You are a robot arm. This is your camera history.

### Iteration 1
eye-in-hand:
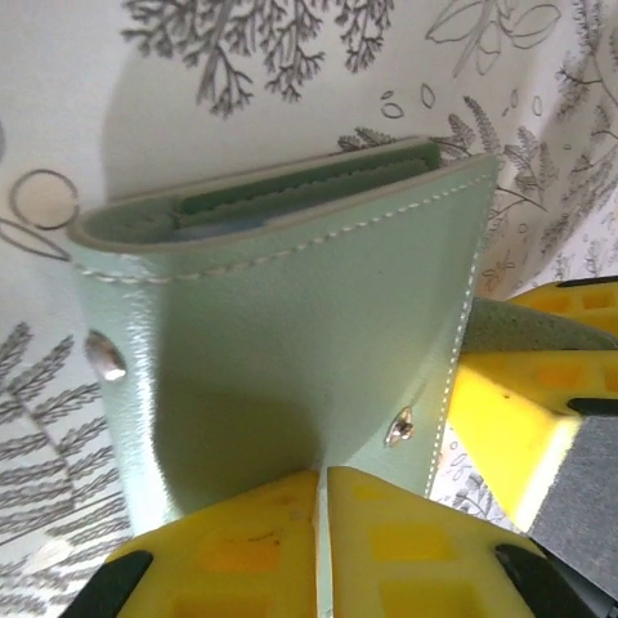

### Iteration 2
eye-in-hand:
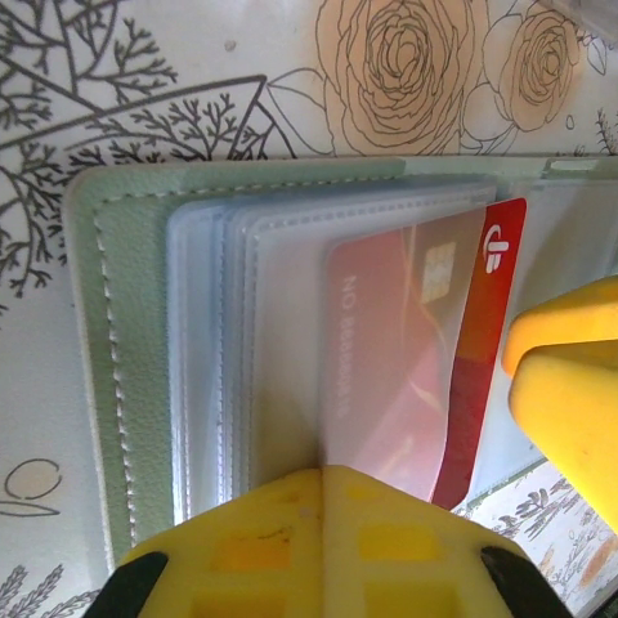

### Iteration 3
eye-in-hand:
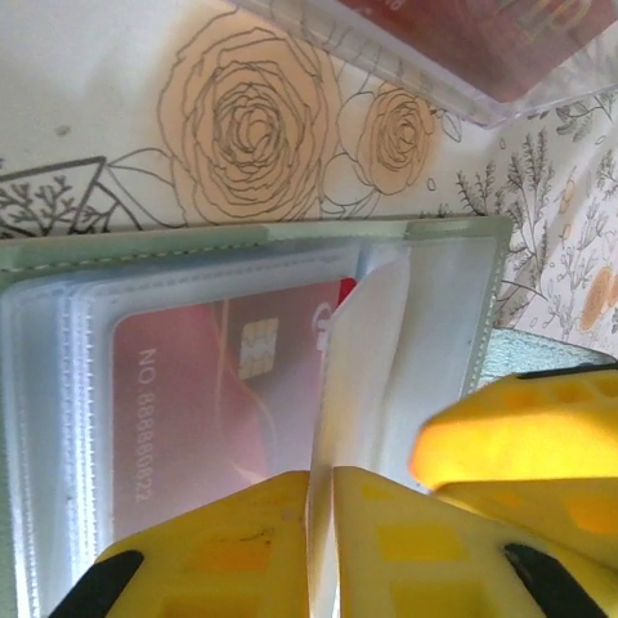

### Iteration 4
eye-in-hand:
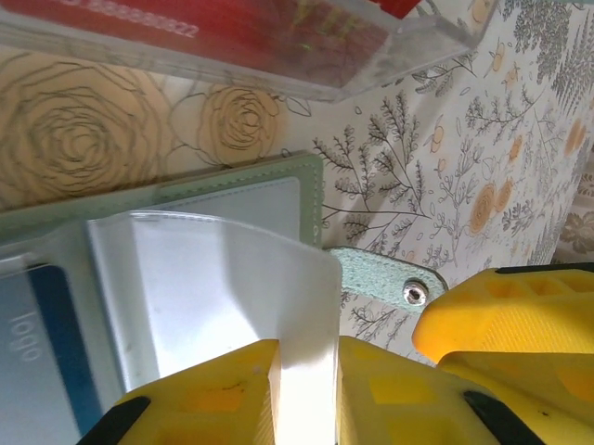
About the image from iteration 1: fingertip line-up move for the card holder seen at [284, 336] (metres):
0.006 left / 0.036 up
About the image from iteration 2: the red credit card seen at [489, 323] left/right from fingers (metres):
0.039 right
